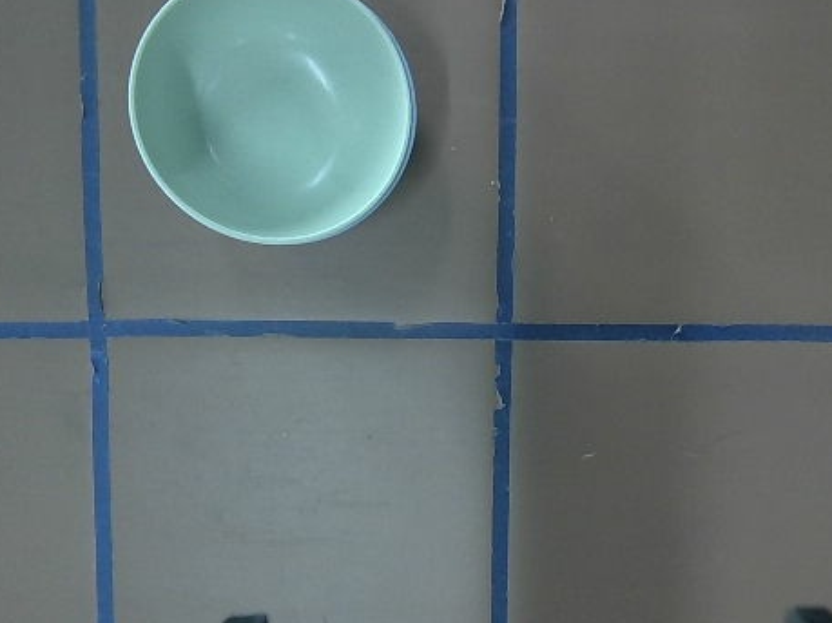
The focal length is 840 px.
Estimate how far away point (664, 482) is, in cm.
49.9
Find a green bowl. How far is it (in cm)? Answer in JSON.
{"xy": [272, 91], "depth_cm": 46.7}
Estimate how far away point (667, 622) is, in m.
0.506
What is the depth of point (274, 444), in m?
0.503
